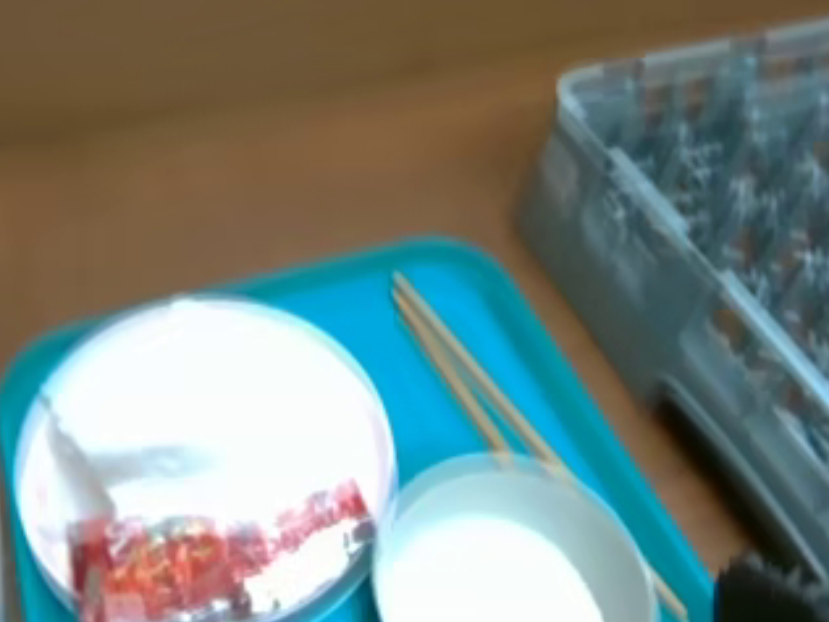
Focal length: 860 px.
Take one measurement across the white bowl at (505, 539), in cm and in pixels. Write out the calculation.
Real size ≈ 11.9 cm
Edge pixels: (375, 593), (656, 599)
Size in the image = √((656 - 375)² + (599 - 593)²) = 281 px
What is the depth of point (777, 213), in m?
0.562
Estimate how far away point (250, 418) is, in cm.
45.6
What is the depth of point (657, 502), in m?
0.424
